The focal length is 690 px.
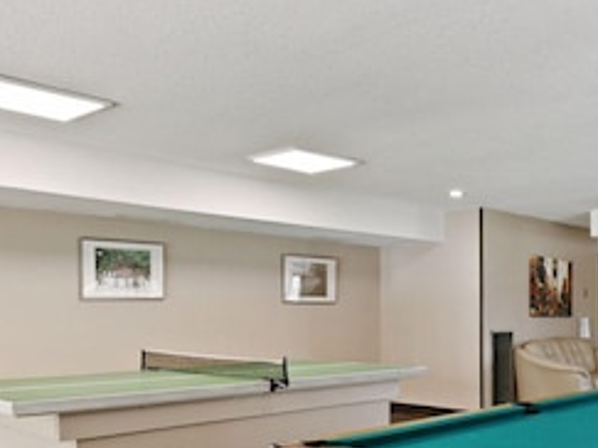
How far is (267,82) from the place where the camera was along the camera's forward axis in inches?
158

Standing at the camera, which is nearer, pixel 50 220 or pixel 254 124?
pixel 254 124

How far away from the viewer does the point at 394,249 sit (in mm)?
8874

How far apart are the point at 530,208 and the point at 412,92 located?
424 cm

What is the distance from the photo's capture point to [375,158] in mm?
5636

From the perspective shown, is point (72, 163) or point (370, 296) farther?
point (370, 296)

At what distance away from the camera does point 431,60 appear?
347cm

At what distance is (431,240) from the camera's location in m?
8.06

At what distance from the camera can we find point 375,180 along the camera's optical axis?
21.6ft

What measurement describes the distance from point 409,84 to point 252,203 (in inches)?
116

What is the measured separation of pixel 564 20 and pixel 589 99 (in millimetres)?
1116

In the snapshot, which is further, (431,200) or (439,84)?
(431,200)

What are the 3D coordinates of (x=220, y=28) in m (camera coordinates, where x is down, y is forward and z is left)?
(-0.82, 3.34, 0.29)

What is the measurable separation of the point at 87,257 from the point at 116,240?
0.30 meters

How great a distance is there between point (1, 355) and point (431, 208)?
443cm

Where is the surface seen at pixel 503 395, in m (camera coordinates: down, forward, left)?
(2.03, 7.82, -2.43)

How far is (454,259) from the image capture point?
8.10m

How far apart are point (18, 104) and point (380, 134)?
2119mm

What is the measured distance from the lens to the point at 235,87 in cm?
412

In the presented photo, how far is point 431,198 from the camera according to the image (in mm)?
7370

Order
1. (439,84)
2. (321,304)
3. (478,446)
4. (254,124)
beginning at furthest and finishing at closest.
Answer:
1. (321,304)
2. (254,124)
3. (439,84)
4. (478,446)

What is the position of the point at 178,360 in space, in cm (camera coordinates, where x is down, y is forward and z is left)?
(106, 554, 86)

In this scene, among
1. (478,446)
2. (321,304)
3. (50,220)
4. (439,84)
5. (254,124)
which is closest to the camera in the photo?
(478,446)
